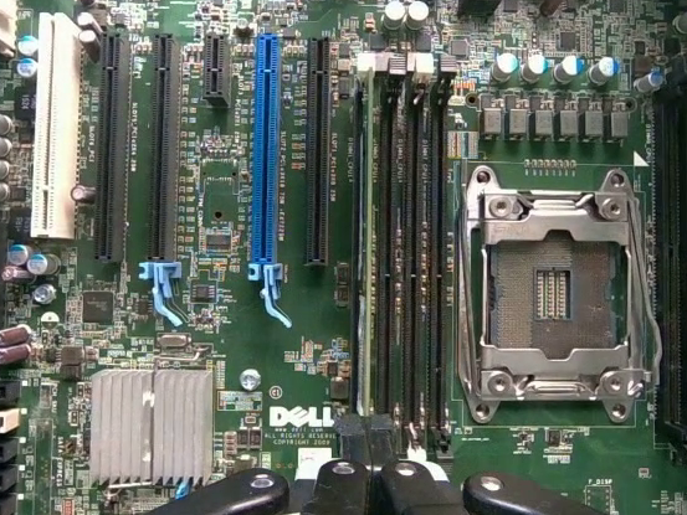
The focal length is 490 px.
So how far away from us is the socket at column 553, row 293 in this picture?
(A) 19.8 cm (B) 8.9 cm (C) 13.3 cm
-> A
Could you estimate how far the spot at pixel column 293, row 11 is from the camera?
(A) 20.0 cm (B) 8.7 cm (C) 13.2 cm
-> A
Can you tell how far the ram at column 367, row 230 is from the camera?
(A) 27.7 cm (B) 17.3 cm
-> B
